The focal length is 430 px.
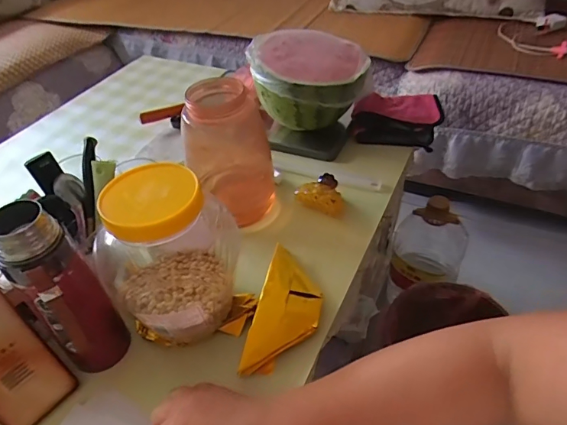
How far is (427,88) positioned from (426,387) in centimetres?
96.5

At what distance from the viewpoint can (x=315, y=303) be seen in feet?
1.719

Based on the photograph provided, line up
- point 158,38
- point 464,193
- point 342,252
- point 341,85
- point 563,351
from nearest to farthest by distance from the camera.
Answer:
point 563,351 → point 342,252 → point 341,85 → point 464,193 → point 158,38

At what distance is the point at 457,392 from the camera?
13.32 inches

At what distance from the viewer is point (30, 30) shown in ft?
4.884

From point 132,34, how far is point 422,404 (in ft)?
5.023

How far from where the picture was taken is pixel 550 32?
1.232 m

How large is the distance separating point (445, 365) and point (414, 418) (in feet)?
0.165

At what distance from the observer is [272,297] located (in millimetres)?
521

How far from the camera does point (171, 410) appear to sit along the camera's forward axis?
0.391 meters

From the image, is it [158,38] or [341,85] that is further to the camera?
[158,38]

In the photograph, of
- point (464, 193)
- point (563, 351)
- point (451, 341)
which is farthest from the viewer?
point (464, 193)

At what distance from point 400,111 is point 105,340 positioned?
65.8 cm

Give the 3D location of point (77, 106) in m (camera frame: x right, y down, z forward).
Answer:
(-0.456, -0.234, 0.946)

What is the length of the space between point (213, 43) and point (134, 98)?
0.510 metres

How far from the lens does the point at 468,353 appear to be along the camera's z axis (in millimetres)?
343

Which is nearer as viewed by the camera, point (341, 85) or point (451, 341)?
point (451, 341)

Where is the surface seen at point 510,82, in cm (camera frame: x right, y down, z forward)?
(55.2, -31.7, 104.0)

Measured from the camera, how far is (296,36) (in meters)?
0.762

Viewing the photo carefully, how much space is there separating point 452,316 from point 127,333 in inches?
22.84

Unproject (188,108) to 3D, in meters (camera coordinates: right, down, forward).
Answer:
(-0.121, -0.132, 0.543)

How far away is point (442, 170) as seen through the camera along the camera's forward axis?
4.025 feet
